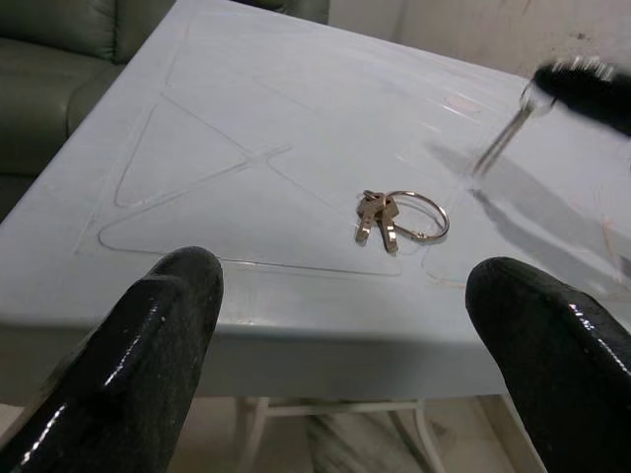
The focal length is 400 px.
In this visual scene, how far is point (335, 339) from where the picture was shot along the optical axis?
0.499ft

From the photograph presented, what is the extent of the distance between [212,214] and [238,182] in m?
0.04

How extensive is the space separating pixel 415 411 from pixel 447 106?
76.0 centimetres

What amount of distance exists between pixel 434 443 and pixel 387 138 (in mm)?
846

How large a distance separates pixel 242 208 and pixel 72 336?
9.9cm

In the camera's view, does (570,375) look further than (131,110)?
No

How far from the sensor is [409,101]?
0.48 m

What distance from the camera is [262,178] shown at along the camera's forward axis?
235 mm

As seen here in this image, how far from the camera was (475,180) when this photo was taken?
316 millimetres

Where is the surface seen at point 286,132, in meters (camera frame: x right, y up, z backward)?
(-0.025, 0.077, -0.301)

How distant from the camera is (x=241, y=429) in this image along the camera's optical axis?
79.9cm

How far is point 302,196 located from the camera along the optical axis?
0.754ft

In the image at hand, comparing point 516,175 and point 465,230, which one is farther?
point 516,175

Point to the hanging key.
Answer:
(498, 148)

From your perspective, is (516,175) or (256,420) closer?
(516,175)

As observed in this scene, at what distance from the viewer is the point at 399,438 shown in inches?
36.33

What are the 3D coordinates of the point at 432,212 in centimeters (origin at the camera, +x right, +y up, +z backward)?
(7.2, 1.5, -25.7)

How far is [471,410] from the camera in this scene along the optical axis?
3.389ft
